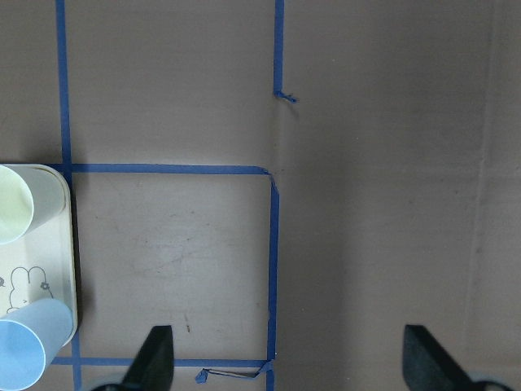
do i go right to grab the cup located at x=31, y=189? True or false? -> false
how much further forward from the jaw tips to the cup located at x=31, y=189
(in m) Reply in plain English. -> To be level with the cup located at x=31, y=189, the gripper must still advance 0.203 m.
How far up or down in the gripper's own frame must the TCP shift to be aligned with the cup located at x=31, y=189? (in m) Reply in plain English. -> The up/down offset of the cup located at x=31, y=189 from the tool axis, in the tool frame, is 0.042 m up.
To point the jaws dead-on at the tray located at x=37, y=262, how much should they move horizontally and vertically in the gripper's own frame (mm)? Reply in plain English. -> The sideways and vertical offset from the gripper's axis to the tray located at x=37, y=262 is 282 mm left and 52 mm down.
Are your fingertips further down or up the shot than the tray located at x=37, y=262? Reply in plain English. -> The fingertips are further down in the shot.
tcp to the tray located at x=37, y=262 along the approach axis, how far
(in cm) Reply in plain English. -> The fingertips would draw even with the tray located at x=37, y=262 after a forward move of 27.9 cm.
